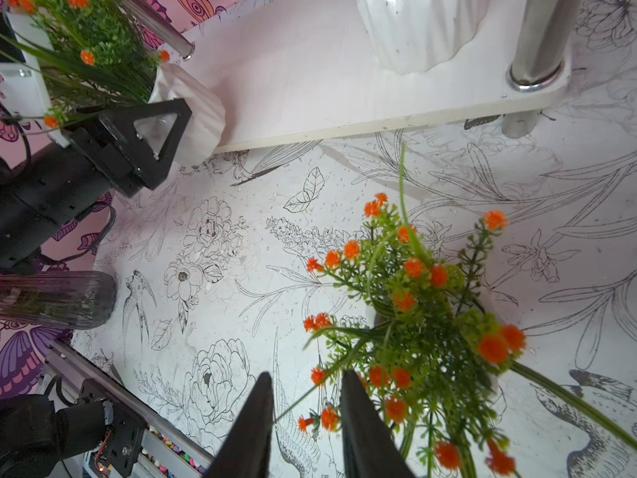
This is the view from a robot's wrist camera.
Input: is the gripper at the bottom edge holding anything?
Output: no clear grip, fingers are open over the orange-flowered plant
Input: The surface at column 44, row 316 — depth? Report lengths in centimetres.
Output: Close to 42.6 cm.
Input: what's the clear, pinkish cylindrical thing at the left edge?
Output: looks like a glass vase or tumbler
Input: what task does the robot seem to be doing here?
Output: It seems to be picking up or arranging artificial flowers around white pots.
